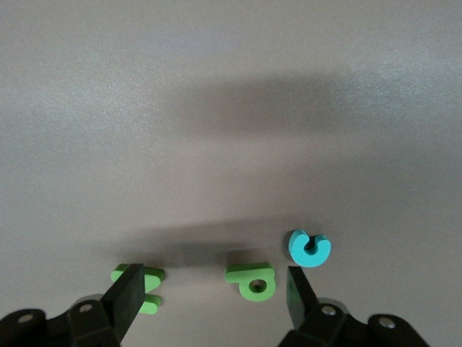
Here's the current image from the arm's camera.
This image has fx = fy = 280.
The estimated depth of the green P-like letter seen at column 254, row 277 from the camera is 7.1 inches.
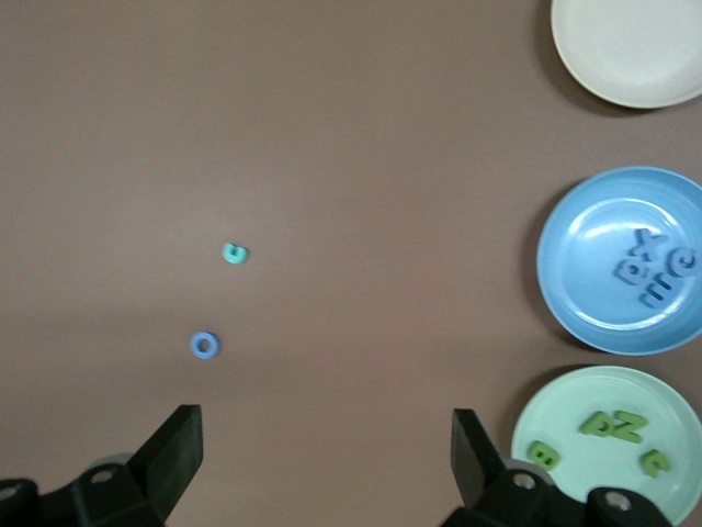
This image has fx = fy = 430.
The estimated depth of the small green letter seen at column 540, row 455 from the camera is 18.7 inches.
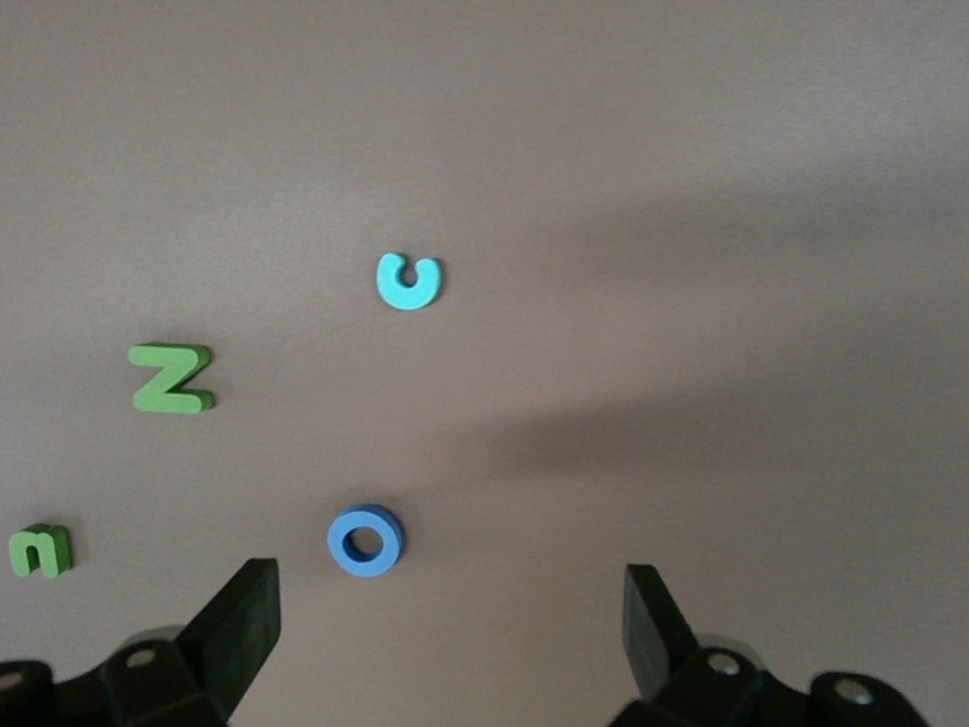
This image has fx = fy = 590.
The estimated depth of the green P-like letter seen at column 41, row 546 from the camera is 10.8 inches.
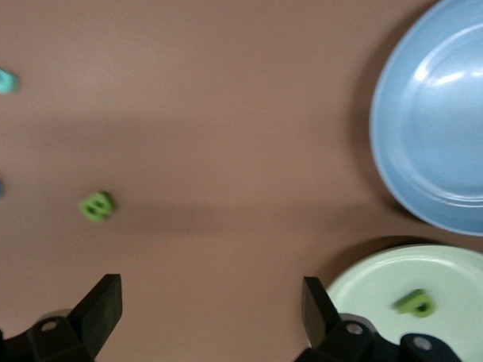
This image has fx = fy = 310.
The estimated depth of the green plate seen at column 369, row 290 from the camera is 11.5 inches.
